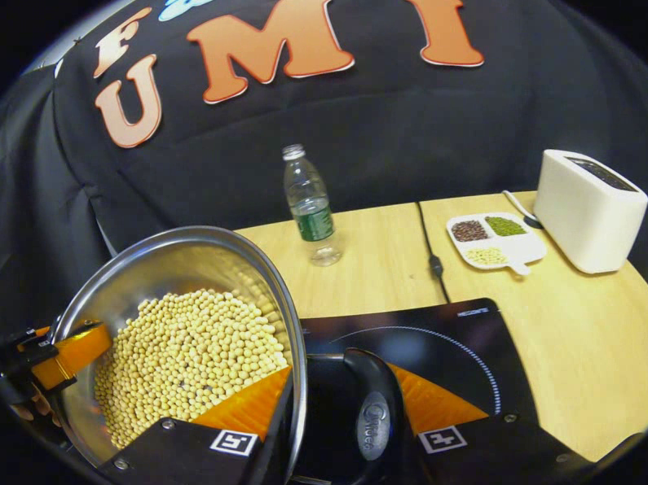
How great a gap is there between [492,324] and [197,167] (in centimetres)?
75.6

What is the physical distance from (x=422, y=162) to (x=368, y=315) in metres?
0.488

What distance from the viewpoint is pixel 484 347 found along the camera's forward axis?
0.204 m

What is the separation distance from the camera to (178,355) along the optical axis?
0.177 metres

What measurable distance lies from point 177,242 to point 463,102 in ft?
2.126

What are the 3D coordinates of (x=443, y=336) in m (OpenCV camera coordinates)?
(0.121, 0.108, 0.232)

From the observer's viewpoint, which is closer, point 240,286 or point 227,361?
point 227,361

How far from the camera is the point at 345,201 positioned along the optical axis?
69.6cm

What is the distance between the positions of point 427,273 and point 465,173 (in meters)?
0.389

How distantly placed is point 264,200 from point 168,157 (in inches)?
12.99

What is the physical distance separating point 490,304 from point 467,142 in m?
0.498

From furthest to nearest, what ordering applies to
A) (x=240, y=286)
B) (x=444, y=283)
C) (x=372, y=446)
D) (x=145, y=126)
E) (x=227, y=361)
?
(x=145, y=126)
(x=444, y=283)
(x=240, y=286)
(x=227, y=361)
(x=372, y=446)

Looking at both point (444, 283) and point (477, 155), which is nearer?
point (444, 283)

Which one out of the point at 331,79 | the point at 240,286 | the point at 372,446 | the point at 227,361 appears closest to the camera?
the point at 372,446

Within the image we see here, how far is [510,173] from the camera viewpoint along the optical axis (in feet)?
1.862

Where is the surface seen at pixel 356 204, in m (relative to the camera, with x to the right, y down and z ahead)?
(0.087, -0.116, 0.698)

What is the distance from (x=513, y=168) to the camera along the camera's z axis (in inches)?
21.84

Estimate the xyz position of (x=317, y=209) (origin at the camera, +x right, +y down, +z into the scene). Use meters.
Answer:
(-0.011, -0.060, 0.418)

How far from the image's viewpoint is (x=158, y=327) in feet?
0.661

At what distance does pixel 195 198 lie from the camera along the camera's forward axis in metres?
0.717

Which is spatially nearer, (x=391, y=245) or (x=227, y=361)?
(x=227, y=361)

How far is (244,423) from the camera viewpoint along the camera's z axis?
0.237ft

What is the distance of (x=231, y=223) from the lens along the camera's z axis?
77.6 cm
